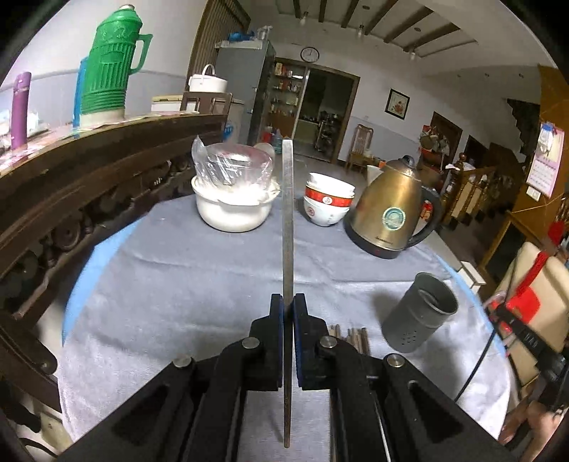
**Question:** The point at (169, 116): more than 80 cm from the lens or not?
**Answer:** Nope.

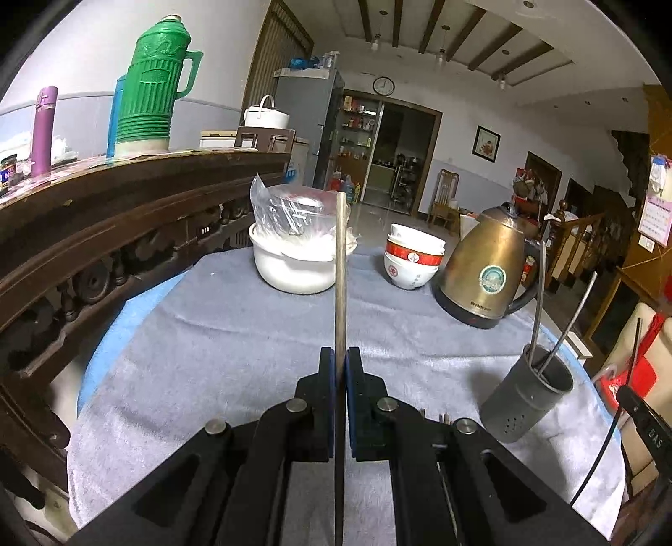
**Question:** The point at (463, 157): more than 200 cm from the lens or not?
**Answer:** Yep.

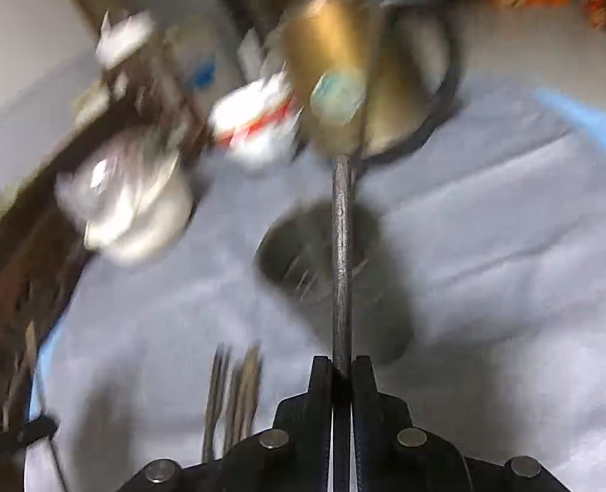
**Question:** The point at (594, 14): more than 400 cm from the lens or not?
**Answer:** Nope.

